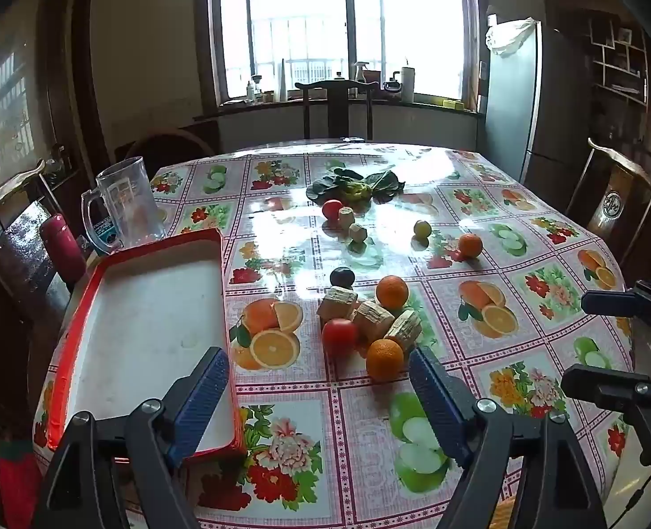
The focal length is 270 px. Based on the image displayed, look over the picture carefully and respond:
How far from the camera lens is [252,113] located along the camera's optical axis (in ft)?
4.703

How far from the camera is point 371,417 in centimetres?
19.0

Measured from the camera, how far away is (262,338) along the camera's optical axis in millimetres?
253

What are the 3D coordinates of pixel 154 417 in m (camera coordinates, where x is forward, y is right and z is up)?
(0.061, -0.052, -0.046)

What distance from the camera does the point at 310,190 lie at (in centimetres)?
49.0

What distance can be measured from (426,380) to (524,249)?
0.375m

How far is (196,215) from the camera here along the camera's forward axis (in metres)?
0.453

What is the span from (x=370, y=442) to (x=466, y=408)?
13.5 centimetres

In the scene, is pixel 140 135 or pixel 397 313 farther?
pixel 140 135

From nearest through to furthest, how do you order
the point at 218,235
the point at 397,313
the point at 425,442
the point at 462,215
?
1. the point at 425,442
2. the point at 397,313
3. the point at 218,235
4. the point at 462,215

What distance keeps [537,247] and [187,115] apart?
6.022 ft

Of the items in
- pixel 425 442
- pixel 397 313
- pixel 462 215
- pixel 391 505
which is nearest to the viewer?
pixel 391 505

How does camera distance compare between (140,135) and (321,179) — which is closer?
(321,179)

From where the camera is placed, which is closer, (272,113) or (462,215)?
(462,215)

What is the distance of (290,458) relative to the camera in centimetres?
16.3

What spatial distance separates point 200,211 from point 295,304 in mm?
294

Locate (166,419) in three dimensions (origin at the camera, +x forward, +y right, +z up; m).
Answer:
(0.062, -0.048, -0.046)

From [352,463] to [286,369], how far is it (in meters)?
0.101

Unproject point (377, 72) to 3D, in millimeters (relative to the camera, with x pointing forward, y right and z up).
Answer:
(1396, 335, 1212)

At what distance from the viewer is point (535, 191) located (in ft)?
3.849

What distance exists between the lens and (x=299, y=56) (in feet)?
4.635

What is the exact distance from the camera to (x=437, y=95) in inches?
59.69

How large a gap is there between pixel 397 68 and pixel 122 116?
183.5 cm
